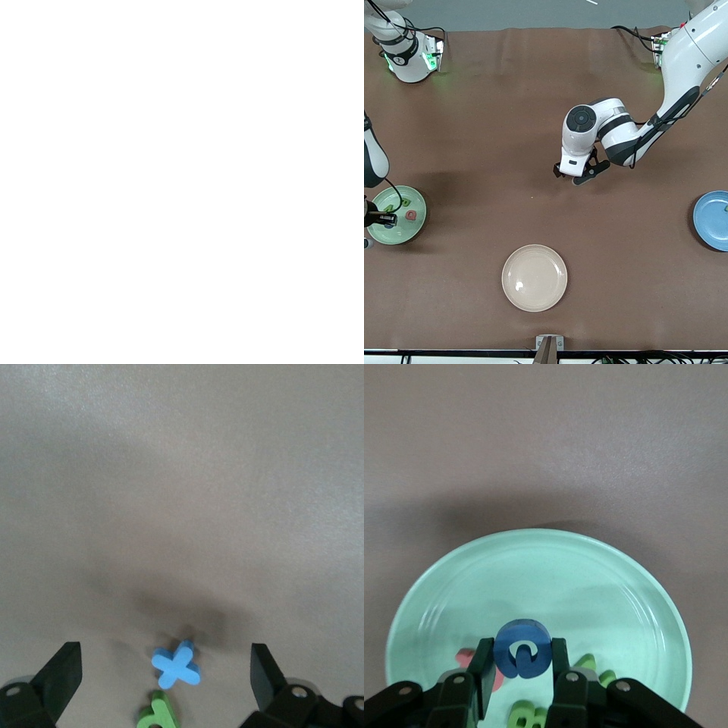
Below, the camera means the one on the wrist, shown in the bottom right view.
**Question:** Estimate how far from the lens the spot at (617, 715) is.
**Answer:** 10.2 cm.

**Question:** Quick one: depth of the blue round letter located at (521, 649)?
**Answer:** 14.8 cm.

**Question:** Tell me the distance between the camera and the spot at (682, 641).
**Answer:** 18.2 cm.

**Question:** Find the depth of the spot at (496, 459).
**Answer:** 19.0 cm.

